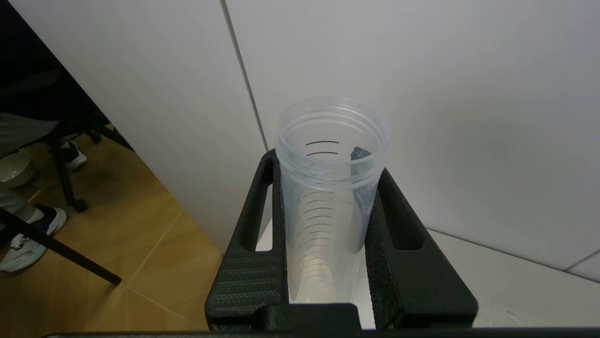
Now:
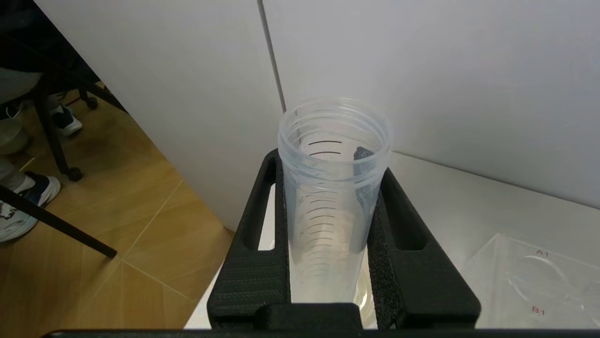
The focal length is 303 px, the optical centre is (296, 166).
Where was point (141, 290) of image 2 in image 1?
[145, 314]
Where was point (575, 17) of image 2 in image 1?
[432, 147]
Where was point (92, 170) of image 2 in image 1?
[96, 202]
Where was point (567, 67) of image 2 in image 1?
[438, 169]
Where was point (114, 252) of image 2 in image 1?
[119, 279]
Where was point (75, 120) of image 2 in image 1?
[80, 154]
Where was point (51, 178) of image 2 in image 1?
[58, 210]
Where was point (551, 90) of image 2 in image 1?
[434, 179]
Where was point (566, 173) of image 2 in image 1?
[460, 225]
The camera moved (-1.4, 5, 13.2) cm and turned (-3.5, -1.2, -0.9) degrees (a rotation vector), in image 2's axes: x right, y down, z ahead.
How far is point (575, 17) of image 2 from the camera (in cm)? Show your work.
In image 1: (432, 147)
Lens distortion: small
Corrected for the turn = (432, 147) rotated by (3.5, 1.2, 0.9) degrees = (441, 130)
Disparity in x = 441 - 575 = -134 px
Pixels from centre = 441 - 296 = 145 px
Depth = (focal length · move right - pixels from centre · move ahead) / disparity = (303 · (-1.4) - 145 · 13.2) / (-134) = (-424.2 - 1914) / (-134) = -2338.2 / (-134) = 17.4 cm
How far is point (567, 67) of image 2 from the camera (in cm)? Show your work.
In image 1: (438, 169)
Lens distortion: small
Corrected for the turn = (438, 169) rotated by (3.5, 1.2, 0.9) degrees = (446, 153)
Disparity in x = 446 - 567 = -121 px
Pixels from centre = 446 - 296 = 150 px
Depth = (focal length · move right - pixels from centre · move ahead) / disparity = (303 · (-1.4) - 150 · 13.2) / (-121) = (-424.2 - 1980) / (-121) = -2404.2 / (-121) = 19.9 cm
